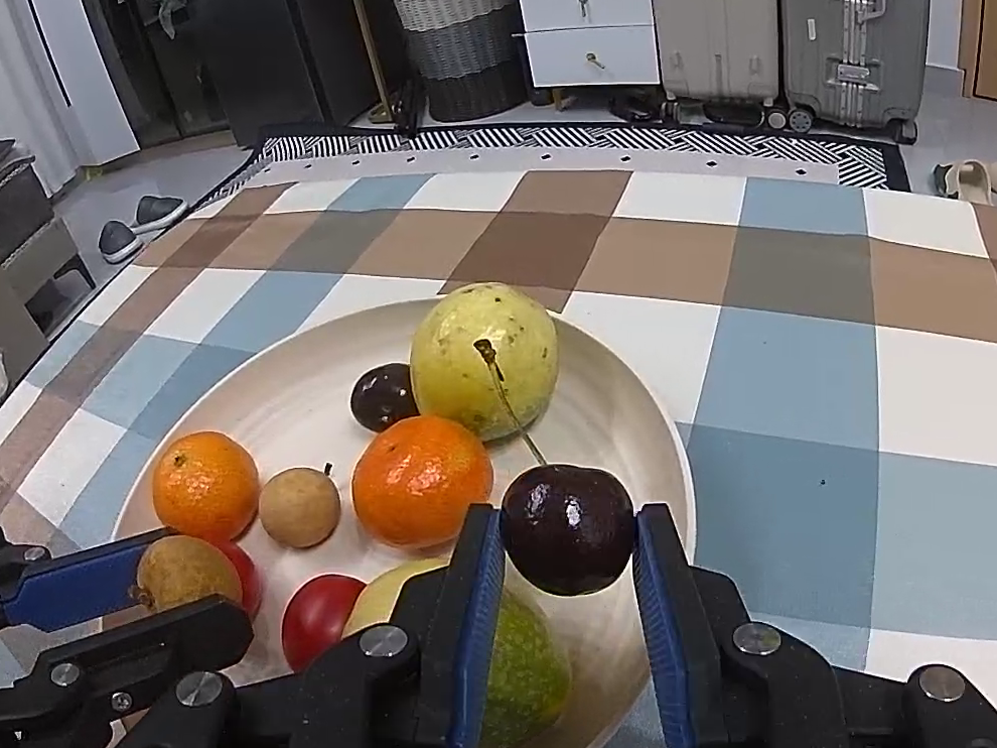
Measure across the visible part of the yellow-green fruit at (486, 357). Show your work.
True span ≈ 5.2 cm
Edge pixels: (417, 329), (554, 386)
Span in pixels = √((554 − 417)² + (386 − 329)²) = 148 px
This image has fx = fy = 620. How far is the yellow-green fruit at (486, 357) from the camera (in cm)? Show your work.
Depth = focal length × true span / span in pixels = 620 × 5.2 / 148 = 21.8 cm
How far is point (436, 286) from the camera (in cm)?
32.9
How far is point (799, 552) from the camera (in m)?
0.189
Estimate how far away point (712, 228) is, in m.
0.326
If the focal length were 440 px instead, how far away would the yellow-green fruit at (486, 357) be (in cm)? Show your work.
Depth = focal length × true span / span in pixels = 440 × 5.2 / 148 = 15.5 cm
